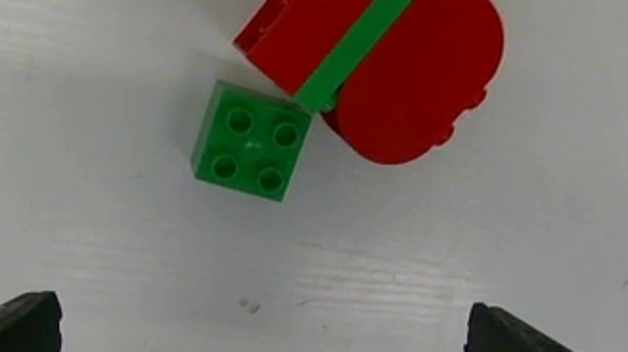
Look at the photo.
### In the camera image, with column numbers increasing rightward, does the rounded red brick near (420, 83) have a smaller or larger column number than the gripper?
larger

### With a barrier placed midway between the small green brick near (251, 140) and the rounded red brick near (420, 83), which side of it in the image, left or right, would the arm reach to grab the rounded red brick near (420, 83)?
right

